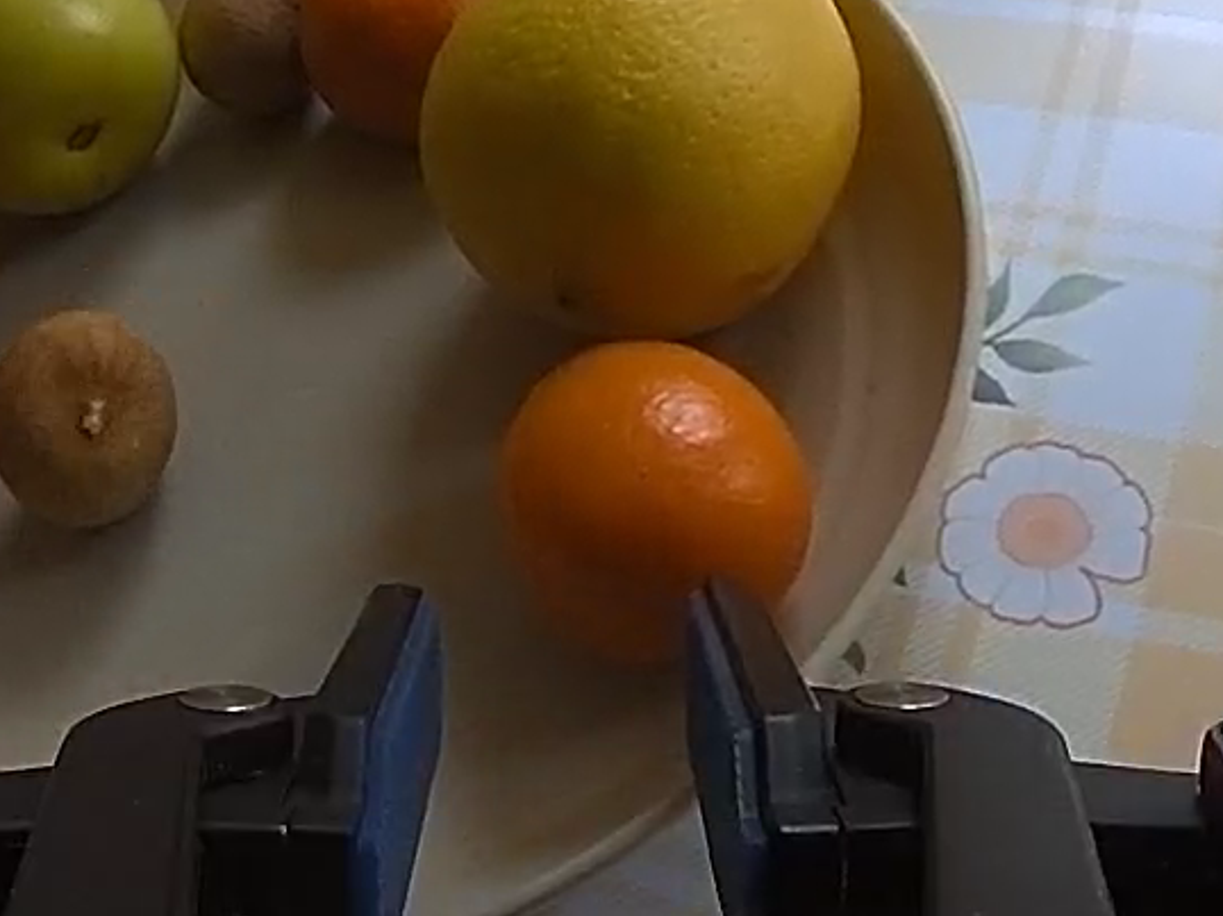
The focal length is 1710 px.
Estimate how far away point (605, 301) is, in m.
0.21
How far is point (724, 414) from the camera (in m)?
0.19
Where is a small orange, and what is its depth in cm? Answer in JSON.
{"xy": [653, 476], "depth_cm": 18.5}
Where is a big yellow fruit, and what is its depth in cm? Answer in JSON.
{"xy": [639, 117], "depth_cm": 20.5}
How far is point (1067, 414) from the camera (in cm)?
21.8
